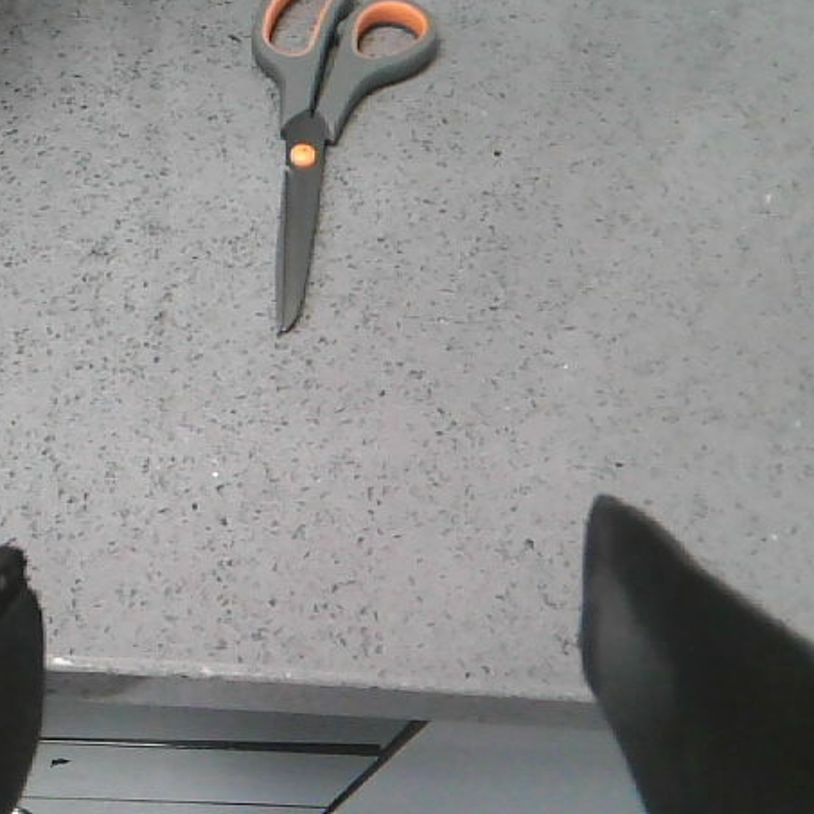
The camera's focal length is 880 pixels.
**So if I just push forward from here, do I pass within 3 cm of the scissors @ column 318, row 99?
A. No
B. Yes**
A.

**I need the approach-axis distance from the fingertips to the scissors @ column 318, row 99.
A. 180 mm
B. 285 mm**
B.

